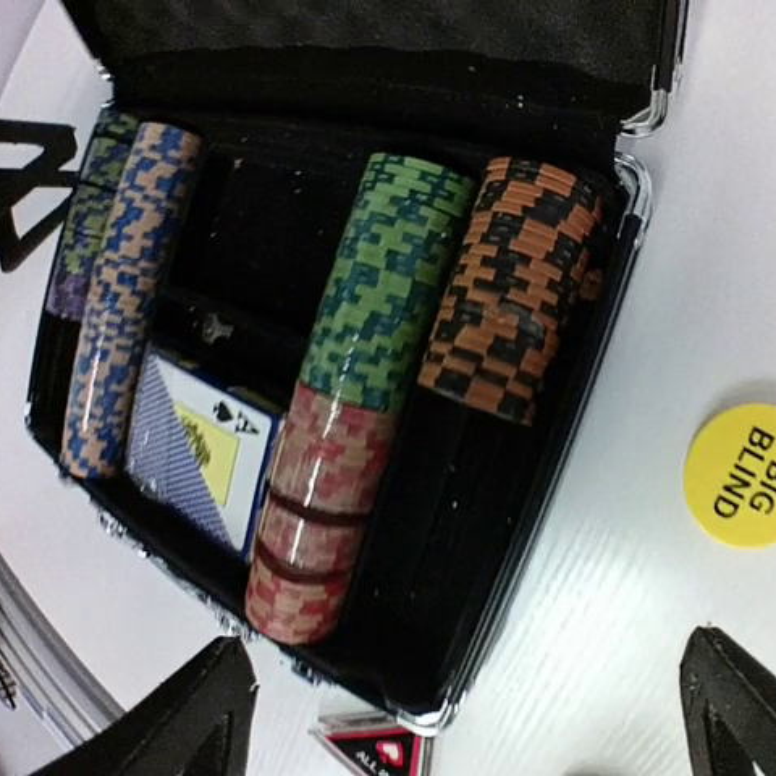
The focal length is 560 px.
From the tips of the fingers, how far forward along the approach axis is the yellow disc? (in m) It's 0.078 metres.
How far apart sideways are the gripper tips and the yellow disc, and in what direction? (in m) About 0.098 metres right.
